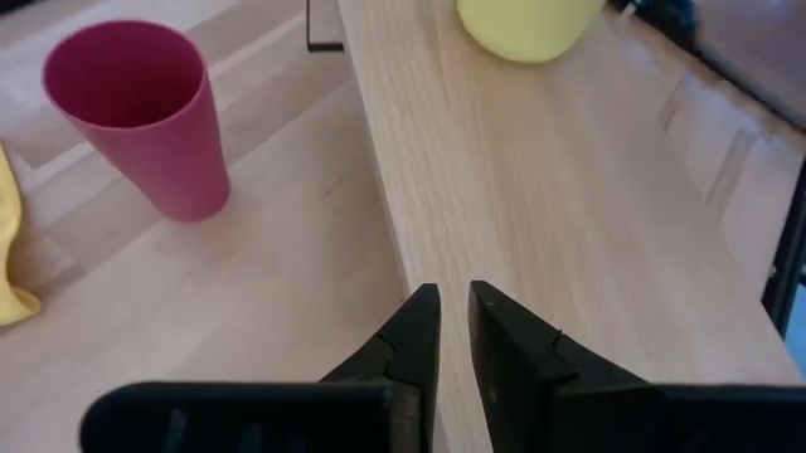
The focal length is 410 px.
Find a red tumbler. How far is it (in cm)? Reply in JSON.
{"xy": [124, 77], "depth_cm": 25.2}
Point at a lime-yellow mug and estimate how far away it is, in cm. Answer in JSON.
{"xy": [527, 30], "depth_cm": 23.2}
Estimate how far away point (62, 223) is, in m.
0.31
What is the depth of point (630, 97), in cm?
27.3
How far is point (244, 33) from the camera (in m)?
0.41
